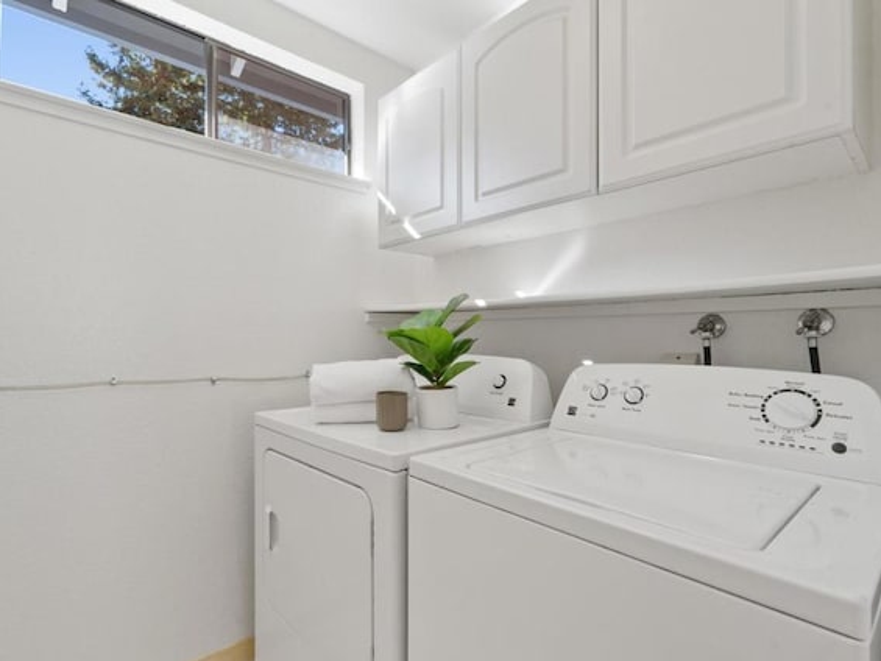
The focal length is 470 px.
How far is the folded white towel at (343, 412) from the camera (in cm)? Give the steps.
Edges: (312, 415), (376, 412)
True size ≈ 19.2 cm
Size in pixels = √((376 - 312)² + (415 - 412)²) = 64 px
Depth = focal length × true size / size in pixels = 470 × 19.2 / 64 = 141.0 cm
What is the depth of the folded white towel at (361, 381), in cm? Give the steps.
Edges: (308, 386), (411, 376)
True size ≈ 31.3 cm
Size in pixels = √((411 - 308)² + (386 - 376)²) = 103 px
Depth = focal length × true size / size in pixels = 470 × 31.3 / 103 = 142.8 cm
